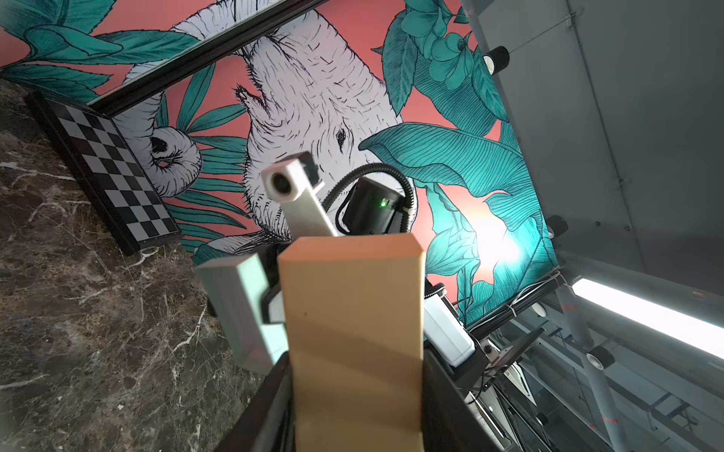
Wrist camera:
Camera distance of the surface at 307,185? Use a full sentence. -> In camera coordinates, the surface at 307,185 has a depth of 21.7 centimeters.
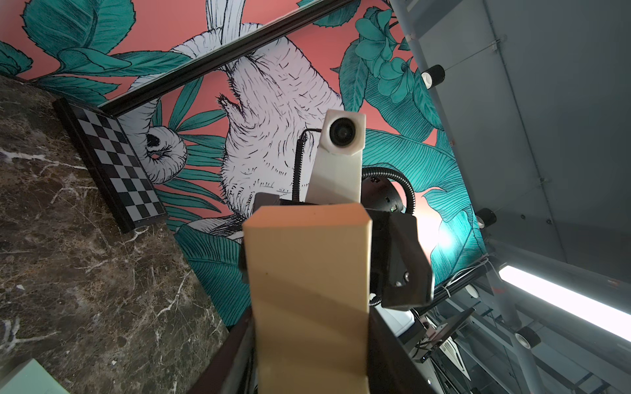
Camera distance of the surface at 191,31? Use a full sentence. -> In camera coordinates, the surface at 191,31 has a depth of 52.5 centimeters.
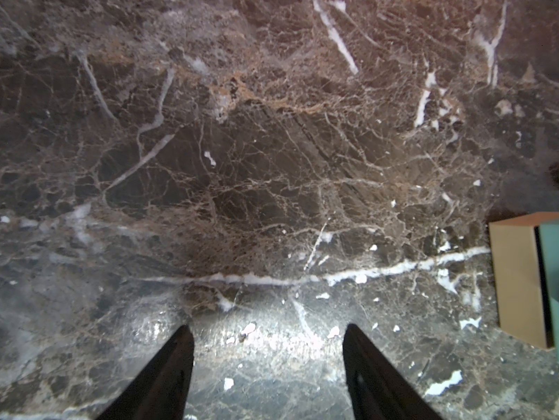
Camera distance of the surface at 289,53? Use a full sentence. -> In camera coordinates, the surface at 289,53 has a depth of 14.4 centimeters.
